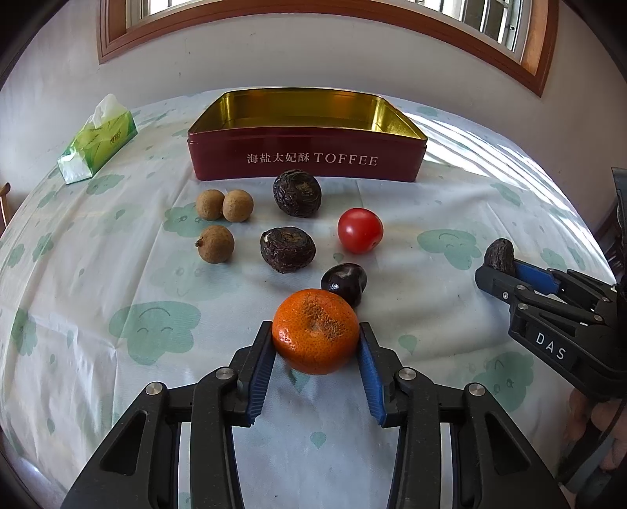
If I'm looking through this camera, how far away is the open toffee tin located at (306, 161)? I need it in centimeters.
The open toffee tin located at (306, 161) sits about 20.6 centimeters away.
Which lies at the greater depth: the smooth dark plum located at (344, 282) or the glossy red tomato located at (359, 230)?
The glossy red tomato, by depth.
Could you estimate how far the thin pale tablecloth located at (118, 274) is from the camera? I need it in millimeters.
Approximately 139 millimeters.
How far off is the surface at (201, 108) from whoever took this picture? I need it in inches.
14.2 inches from the camera.
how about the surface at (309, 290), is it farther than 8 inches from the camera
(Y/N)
N.
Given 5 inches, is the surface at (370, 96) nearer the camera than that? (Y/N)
N.
